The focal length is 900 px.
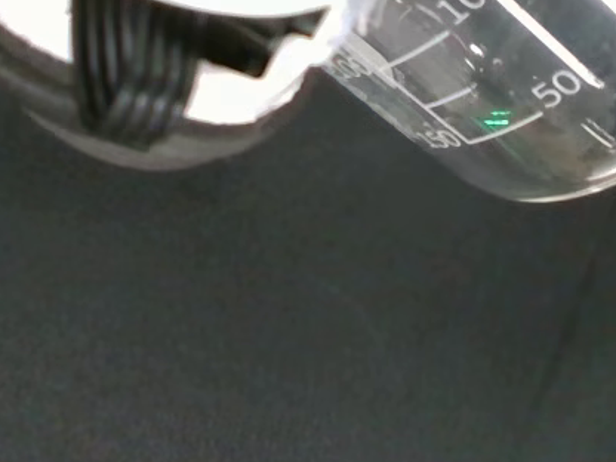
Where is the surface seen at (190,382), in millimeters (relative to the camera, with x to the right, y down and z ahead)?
(-38, 49, 289)

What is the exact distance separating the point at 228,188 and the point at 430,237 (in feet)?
0.264

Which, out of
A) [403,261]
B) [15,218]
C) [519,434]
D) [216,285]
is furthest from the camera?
[519,434]

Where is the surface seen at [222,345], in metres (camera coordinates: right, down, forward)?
(-0.028, 0.037, 0.292)

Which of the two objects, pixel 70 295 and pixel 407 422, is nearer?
pixel 70 295

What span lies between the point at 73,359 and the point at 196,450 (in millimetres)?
54

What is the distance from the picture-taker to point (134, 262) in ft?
0.896

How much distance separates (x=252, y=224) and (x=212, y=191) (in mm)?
18

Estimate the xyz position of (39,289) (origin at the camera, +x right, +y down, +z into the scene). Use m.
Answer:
(-0.078, 0.017, 0.261)

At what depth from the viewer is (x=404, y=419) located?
33.3 cm

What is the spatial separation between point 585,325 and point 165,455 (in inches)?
6.93

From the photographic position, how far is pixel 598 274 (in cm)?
36.6

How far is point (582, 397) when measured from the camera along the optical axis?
373 mm

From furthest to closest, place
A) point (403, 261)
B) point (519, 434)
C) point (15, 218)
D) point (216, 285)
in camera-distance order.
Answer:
1. point (519, 434)
2. point (403, 261)
3. point (216, 285)
4. point (15, 218)

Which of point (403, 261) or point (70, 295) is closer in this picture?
point (70, 295)

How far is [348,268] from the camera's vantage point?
31.1 centimetres

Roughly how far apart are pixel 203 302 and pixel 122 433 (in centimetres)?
4.7

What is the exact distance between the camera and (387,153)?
310 millimetres

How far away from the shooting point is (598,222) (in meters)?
0.361

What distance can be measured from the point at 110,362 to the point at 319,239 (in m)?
0.079

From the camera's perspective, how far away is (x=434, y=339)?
333 millimetres

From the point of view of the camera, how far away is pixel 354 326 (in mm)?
316

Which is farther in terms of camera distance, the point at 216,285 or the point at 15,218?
the point at 216,285
